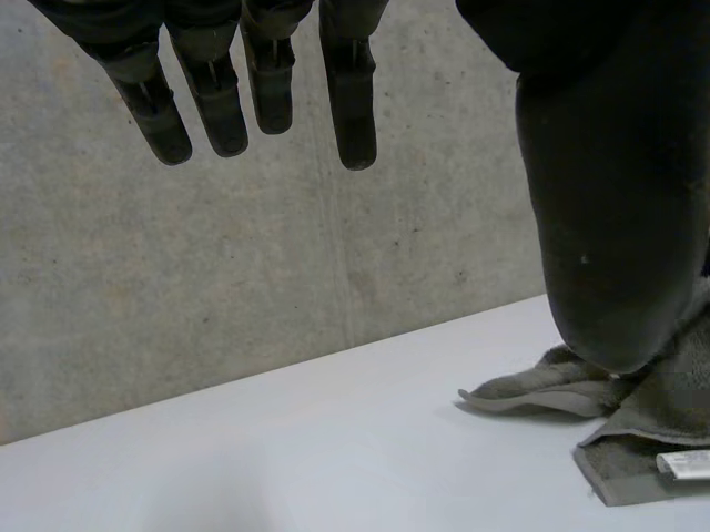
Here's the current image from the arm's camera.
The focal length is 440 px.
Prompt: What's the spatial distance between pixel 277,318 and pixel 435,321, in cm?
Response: 27 centimeters

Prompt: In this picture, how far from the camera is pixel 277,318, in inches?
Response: 26 inches

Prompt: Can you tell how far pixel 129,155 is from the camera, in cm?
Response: 55 centimeters

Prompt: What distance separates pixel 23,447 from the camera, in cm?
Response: 54 centimeters

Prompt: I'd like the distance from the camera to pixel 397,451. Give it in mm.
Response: 427 millimeters

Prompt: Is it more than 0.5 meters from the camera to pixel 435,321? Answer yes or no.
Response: Yes

